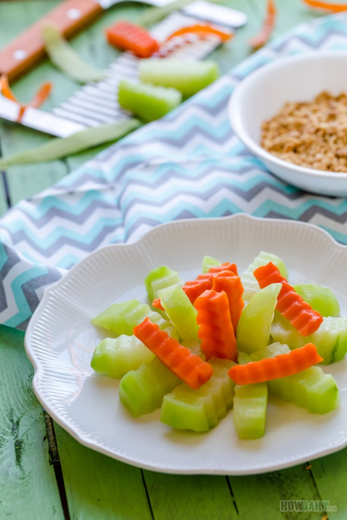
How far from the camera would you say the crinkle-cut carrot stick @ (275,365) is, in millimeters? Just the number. 561
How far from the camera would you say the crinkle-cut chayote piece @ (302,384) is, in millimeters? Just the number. 564
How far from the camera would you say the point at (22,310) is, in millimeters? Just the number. 694
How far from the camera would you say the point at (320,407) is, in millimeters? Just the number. 561
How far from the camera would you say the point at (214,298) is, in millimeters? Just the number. 577
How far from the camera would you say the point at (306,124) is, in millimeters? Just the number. 818
